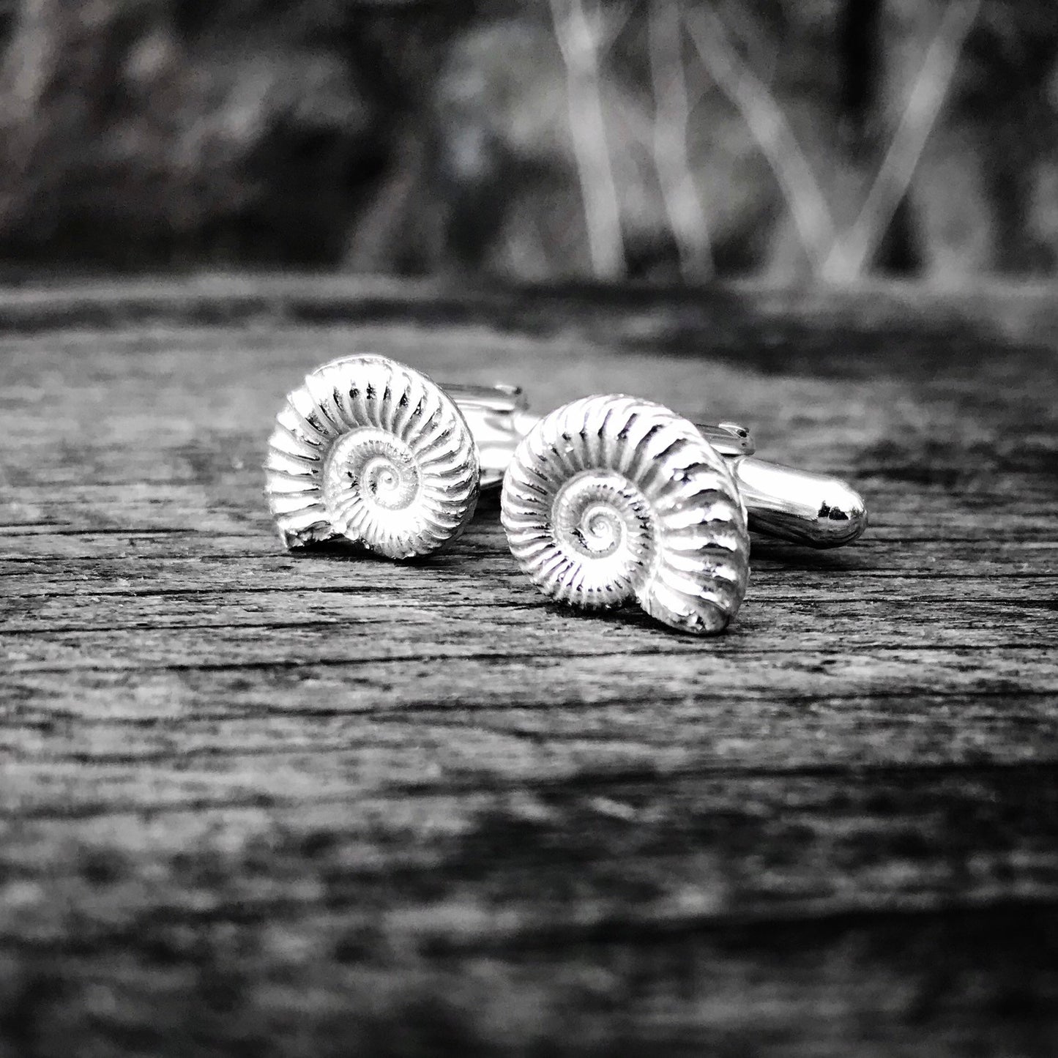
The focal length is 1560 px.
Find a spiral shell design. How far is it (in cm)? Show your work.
Location: (627, 513)
Endpoints: (522, 444), (744, 589)
Apparent size = sqrt((744 - 522)^2 + (589 - 444)^2) = 265 px
Physical size ≈ 1.6 cm
Depth = focal length * physical size / apparent size = 1560 * 1.6 / 265 = 9.4 cm
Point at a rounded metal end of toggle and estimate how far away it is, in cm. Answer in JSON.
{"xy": [800, 504], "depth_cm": 10.4}
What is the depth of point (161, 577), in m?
0.101
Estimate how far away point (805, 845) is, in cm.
7.6
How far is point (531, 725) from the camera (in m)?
0.084
